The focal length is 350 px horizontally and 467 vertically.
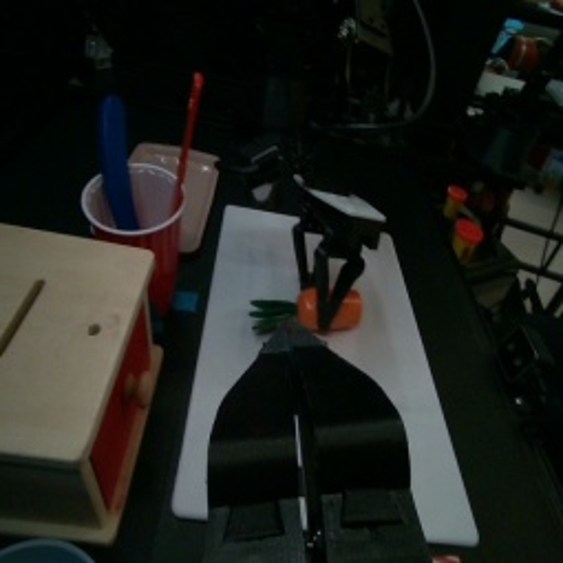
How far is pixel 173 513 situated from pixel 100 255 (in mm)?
172

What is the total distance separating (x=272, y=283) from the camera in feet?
1.514

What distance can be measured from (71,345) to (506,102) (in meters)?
0.884

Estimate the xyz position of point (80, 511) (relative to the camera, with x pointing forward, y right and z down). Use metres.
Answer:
(0.236, -0.139, 0.119)

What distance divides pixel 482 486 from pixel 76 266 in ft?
1.316

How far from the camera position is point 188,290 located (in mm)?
438

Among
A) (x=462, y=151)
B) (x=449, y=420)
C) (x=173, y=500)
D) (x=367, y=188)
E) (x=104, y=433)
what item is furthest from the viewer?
(x=462, y=151)

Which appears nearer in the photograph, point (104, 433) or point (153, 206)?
point (104, 433)

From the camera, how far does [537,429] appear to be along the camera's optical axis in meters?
0.384

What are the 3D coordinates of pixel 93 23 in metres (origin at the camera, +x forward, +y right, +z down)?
(0.795, -0.433, -0.448)

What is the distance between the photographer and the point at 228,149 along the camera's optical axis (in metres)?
0.658

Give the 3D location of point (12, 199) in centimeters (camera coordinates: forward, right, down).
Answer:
(49.1, -38.5, -8.8)

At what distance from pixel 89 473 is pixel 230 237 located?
0.326 m

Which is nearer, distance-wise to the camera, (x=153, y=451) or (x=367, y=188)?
(x=153, y=451)

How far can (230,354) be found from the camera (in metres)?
0.385

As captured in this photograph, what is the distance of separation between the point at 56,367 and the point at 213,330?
194 mm

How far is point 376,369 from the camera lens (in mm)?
403

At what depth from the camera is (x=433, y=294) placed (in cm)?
50.0

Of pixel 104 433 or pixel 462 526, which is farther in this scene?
pixel 462 526

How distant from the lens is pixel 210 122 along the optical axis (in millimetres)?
710

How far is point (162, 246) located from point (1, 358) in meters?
0.149

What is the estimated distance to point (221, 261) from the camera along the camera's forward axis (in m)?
0.472

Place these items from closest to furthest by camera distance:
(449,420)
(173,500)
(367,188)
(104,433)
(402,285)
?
1. (104,433)
2. (173,500)
3. (449,420)
4. (402,285)
5. (367,188)
